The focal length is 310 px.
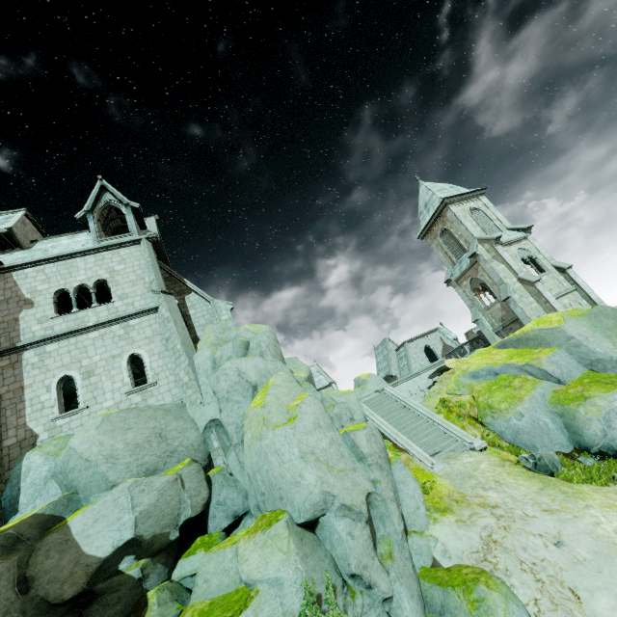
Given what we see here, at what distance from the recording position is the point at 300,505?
9.00 meters

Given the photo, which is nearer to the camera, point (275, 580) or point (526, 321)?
point (275, 580)

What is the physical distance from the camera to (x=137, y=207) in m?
21.0

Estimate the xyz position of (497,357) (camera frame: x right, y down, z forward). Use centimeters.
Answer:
(1274, 327, 2075)

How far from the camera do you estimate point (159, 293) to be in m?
17.5

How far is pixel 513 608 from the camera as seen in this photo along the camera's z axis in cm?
800

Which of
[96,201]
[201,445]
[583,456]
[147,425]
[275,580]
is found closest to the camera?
[275,580]

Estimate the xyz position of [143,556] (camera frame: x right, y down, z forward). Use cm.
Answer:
(-518, 778, 967)

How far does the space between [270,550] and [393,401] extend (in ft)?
44.9

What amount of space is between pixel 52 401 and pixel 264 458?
38.2 feet

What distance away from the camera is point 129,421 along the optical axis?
12.3 metres

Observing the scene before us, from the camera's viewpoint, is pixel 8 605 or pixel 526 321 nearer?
pixel 8 605

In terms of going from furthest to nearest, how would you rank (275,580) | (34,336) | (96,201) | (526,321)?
(526,321) > (96,201) > (34,336) > (275,580)

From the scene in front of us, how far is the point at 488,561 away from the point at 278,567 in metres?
6.78

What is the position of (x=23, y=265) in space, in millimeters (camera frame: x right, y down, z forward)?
(-16117, -2427, 17453)

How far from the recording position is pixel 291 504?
9.21 meters

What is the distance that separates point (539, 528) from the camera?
1021cm

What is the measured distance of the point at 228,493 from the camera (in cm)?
1245

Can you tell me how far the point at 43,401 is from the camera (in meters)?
14.5

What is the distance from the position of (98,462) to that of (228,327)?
863 cm

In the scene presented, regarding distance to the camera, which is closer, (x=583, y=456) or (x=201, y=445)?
(x=201, y=445)

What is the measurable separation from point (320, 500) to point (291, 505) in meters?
0.93

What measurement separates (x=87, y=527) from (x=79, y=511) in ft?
3.41
